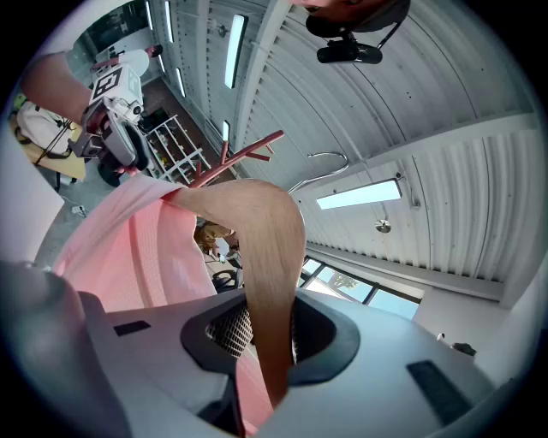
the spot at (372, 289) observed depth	2.33 metres.
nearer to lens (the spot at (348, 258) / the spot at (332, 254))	The spot at (348, 258).
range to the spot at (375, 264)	2.36 metres.
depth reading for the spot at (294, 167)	2.68 metres.
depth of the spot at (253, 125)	2.69 metres.
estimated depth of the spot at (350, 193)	1.46 metres.
